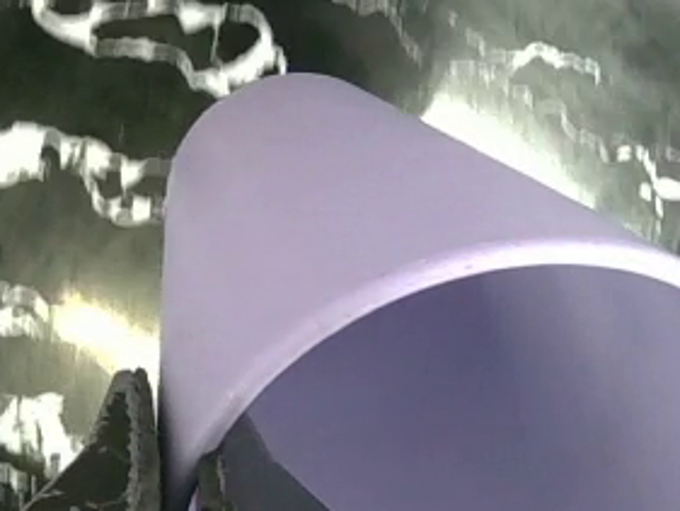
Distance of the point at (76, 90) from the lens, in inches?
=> 10.9 inches or so.
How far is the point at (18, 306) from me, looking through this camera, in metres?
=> The depth is 0.299 metres.
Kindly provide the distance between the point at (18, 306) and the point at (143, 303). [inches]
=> My estimate is 1.6 inches.
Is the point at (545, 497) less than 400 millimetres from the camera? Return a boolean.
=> true
